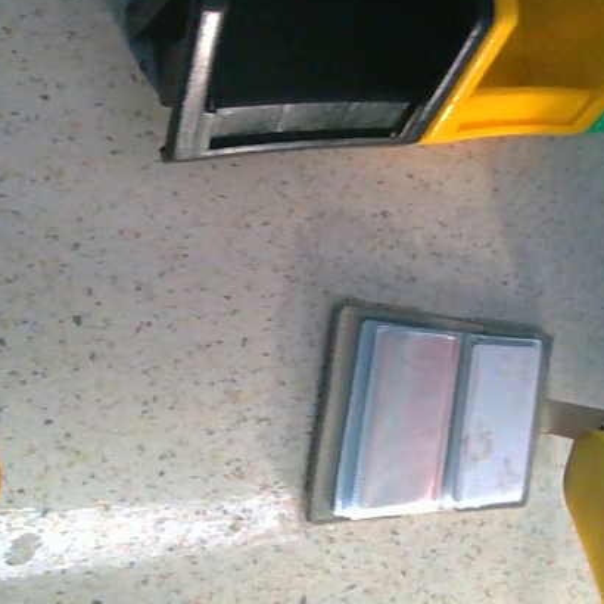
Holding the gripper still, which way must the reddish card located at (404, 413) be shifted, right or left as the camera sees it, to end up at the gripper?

left

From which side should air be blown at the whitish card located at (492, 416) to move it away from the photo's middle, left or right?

left

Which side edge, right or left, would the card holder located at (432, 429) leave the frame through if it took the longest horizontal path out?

left

